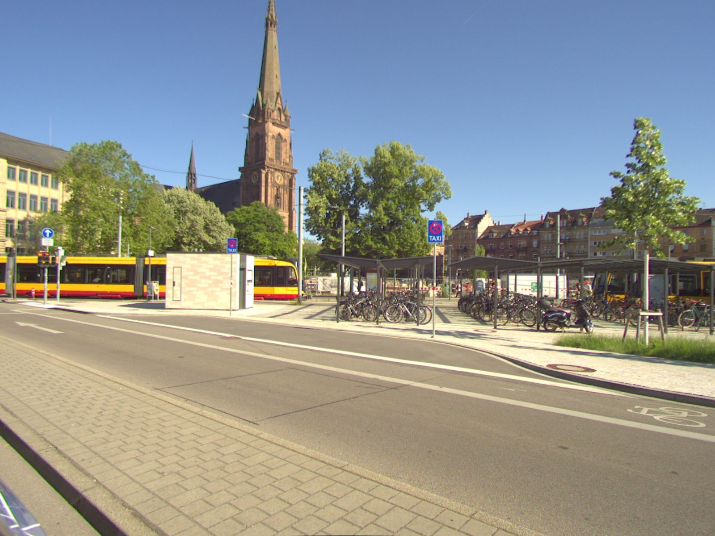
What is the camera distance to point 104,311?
71.1 ft

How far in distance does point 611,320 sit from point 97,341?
62.5ft

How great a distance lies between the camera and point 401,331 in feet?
47.1

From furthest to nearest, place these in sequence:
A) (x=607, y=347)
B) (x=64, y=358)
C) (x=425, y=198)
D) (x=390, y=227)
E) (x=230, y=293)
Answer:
1. (x=390, y=227)
2. (x=425, y=198)
3. (x=230, y=293)
4. (x=607, y=347)
5. (x=64, y=358)

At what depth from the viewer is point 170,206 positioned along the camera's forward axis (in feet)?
229

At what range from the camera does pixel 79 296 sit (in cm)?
3481

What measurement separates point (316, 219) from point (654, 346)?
177ft

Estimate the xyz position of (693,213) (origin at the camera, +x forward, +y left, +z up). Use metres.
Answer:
(10.96, -8.13, 1.28)

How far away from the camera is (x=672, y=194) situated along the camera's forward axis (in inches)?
442

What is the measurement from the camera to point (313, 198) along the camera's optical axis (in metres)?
61.3

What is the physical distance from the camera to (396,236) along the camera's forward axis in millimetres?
67301

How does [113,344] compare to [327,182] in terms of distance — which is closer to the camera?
[113,344]

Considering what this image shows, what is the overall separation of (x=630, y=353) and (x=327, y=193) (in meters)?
54.7

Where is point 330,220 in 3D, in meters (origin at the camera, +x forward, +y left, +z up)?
(60.81, 3.71, 6.27)

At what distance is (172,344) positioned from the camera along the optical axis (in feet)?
35.1

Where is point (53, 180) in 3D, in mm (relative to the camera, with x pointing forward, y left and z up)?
(62214, 43121, 12014)

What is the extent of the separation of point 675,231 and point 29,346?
1462 cm

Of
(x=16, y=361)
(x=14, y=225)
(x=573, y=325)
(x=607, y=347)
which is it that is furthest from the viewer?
(x=14, y=225)

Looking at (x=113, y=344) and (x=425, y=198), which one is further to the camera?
(x=425, y=198)

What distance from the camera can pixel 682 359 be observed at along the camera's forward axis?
983 cm

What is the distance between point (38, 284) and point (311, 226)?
109 ft

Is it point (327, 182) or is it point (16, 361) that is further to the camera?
point (327, 182)

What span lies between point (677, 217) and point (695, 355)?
3323 millimetres
